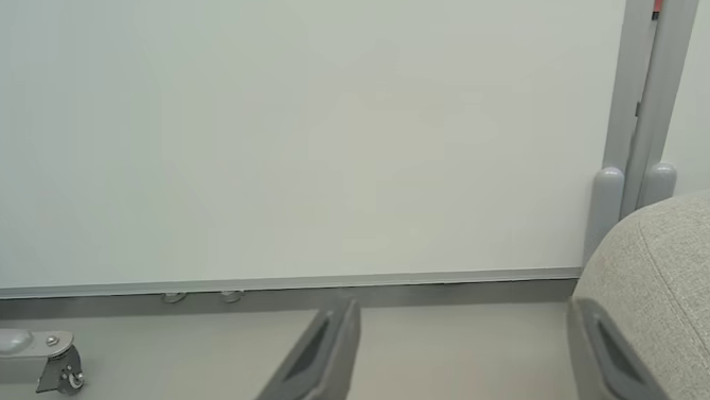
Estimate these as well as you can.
Ranking the spot at pixel (691, 338) and the spot at pixel (60, 54) by distance from the camera, which comes out farther?
spot at pixel (60, 54)

Which of the spot at pixel (679, 377) and the spot at pixel (164, 94) is the camera farther from?
spot at pixel (164, 94)

How far does the camera sit from the spot at pixel (339, 320)? Give it in centimetres. Just the number.
10.0

